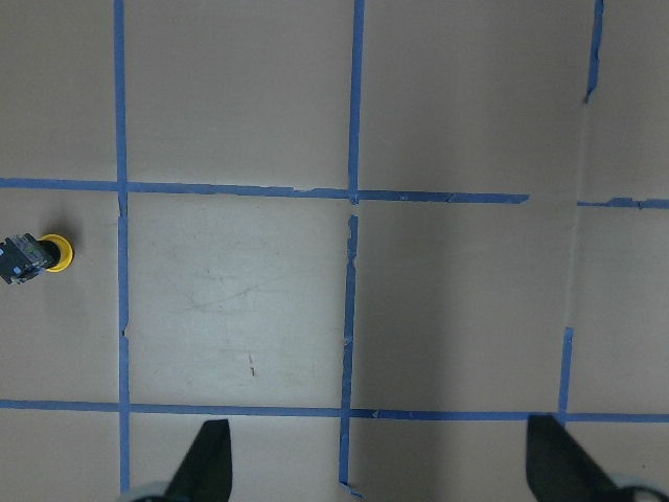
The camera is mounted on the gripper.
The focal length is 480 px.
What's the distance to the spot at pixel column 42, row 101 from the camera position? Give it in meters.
0.490m
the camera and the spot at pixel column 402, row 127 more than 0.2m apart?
yes
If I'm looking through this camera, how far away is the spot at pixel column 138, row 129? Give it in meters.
0.495m
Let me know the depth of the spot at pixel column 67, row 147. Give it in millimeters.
496mm
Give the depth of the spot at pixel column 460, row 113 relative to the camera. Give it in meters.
0.500m
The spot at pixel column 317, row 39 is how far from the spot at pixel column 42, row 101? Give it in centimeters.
28.6cm
